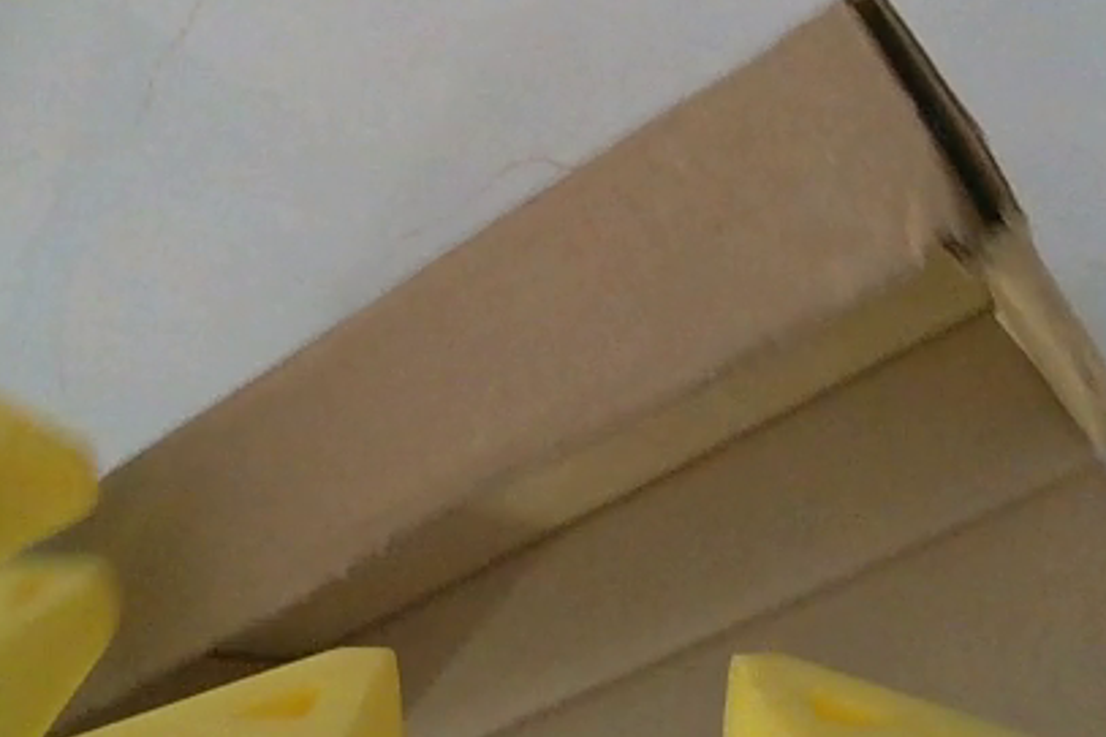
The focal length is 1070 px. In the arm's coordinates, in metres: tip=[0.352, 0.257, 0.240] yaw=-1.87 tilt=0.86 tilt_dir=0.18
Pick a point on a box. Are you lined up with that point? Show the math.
Box: pixel (618, 384)
Spot straight below the gripper: (962, 645)
Error right in the picture ≈ -0.027 m
Error up in the picture ≈ 0.044 m
Picture right, in the arm's axes = (cos(yaw), sin(yaw)) = (cos(-1.87), sin(-1.87)) = (-0.295, -0.956)
Picture up, in the arm's axes = (-sin(yaw), cos(yaw)) = (0.956, -0.295)
Move = error right × picture right + error up × picture up = -0.027 × (-0.295, -0.956) + 0.044 × (0.956, -0.295) = (0.050, 0.013) m
Goal = tip + move = (0.352, 0.257) + (0.050, 0.013) = (0.402, 0.270) m
Distance to move = √(0.050² + 0.013²) = 0.052 m
Lined up (within 0.02 m)? 0.052 ≥ 0.02, so no
